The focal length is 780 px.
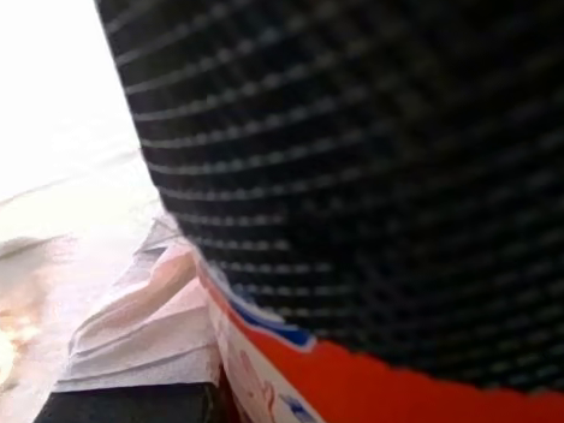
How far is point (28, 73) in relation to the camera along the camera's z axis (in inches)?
19.95

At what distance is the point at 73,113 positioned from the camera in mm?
542

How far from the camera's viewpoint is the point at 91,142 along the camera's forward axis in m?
0.569

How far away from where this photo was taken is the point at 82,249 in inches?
23.03

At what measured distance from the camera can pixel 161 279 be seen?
0.335 feet

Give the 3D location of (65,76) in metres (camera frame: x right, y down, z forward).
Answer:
(-0.138, -0.088, 0.515)

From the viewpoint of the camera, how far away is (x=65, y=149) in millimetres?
567

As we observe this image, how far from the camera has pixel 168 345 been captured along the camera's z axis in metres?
0.092

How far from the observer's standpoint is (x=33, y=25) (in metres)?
0.478

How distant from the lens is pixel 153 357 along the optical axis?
0.300 ft
